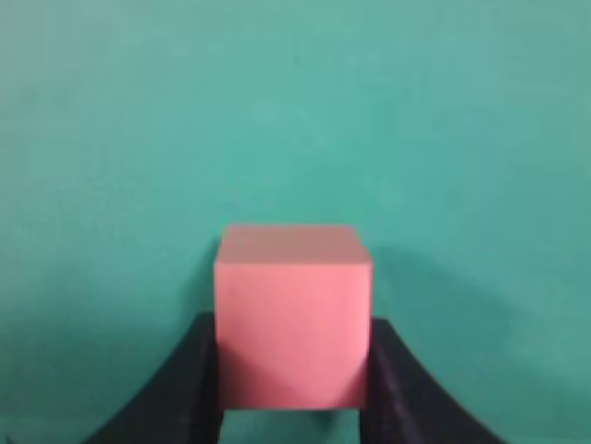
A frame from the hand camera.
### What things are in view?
A pinkish-red block, dark gripper fingers, a green surface

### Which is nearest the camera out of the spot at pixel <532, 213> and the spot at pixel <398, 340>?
spot at pixel <398, 340>

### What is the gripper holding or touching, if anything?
It appears to be holding a pinkish-red block between its fingers.

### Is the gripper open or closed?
It is partly open, with its fingers on either side of something.

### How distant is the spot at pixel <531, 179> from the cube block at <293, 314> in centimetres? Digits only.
8

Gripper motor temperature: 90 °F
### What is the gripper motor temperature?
The gripper motor temperature is 90 °F.

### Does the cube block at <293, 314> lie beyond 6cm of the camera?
Yes.

